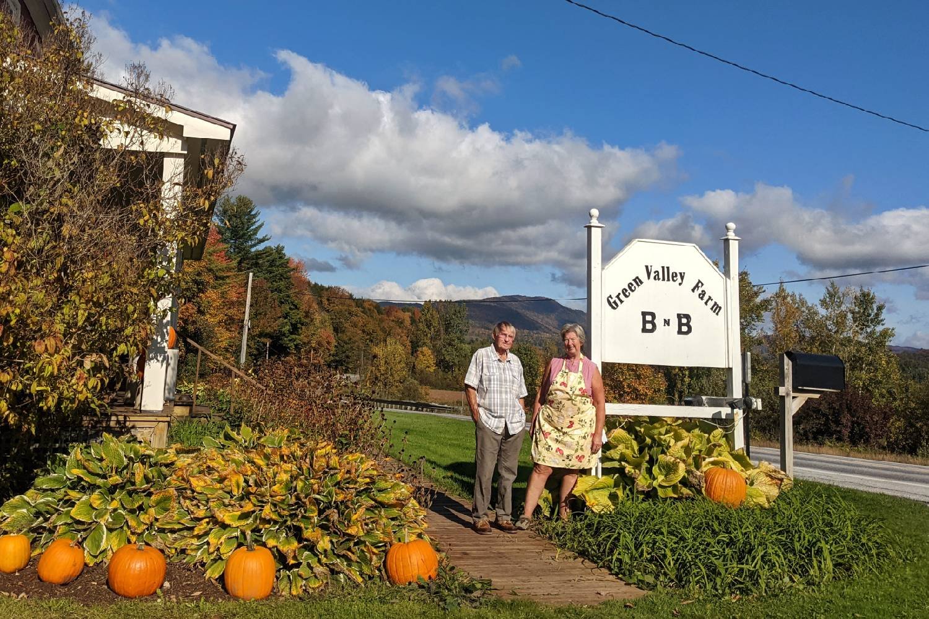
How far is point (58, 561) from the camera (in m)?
4.129
